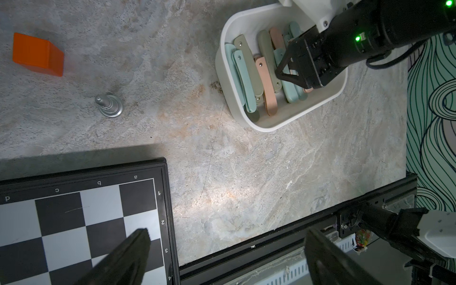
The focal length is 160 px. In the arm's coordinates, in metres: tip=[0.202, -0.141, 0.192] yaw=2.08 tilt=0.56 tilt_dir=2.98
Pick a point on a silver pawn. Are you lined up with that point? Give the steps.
Silver pawn: at (109, 107)
Spot straight below the gripper: (185, 172)
Error right in the image: about -0.094 m
Error up in the image: about 0.090 m
Image right, in the arm's axes = (cos(yaw), sin(yaw)) = (cos(2.08), sin(2.08)) = (-0.487, 0.873)
Image up, in the arm's axes = (-sin(yaw), cos(yaw)) = (-0.873, -0.487)
Move = error right * image right + error up * image up = -0.094 * (-0.487, 0.873) + 0.090 * (-0.873, -0.487) = (-0.033, -0.126) m
Goal = tip + move = (0.202, -0.141) + (-0.033, -0.126) = (0.169, -0.267) m
Distance to move = sqrt((-0.033)^2 + (-0.126)^2) = 0.130 m
Lined up (within 0.02 m)? 0.130 >= 0.02, so no
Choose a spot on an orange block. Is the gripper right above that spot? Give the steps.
Orange block: at (37, 54)
Spot straight below the gripper: (185, 172)
Error right in the image: about -0.158 m
Error up in the image: about 0.141 m
Image right, in the arm's axes = (cos(yaw), sin(yaw)) = (cos(2.08), sin(2.08)) = (-0.487, 0.873)
Image up, in the arm's axes = (-sin(yaw), cos(yaw)) = (-0.873, -0.487)
Move = error right * image right + error up * image up = -0.158 * (-0.487, 0.873) + 0.141 * (-0.873, -0.487) = (-0.046, -0.207) m
Goal = tip + move = (0.202, -0.141) + (-0.046, -0.207) = (0.156, -0.348) m
Distance to move = sqrt((-0.046)^2 + (-0.207)^2) = 0.212 m
Lined up (within 0.02 m)? 0.212 >= 0.02, so no
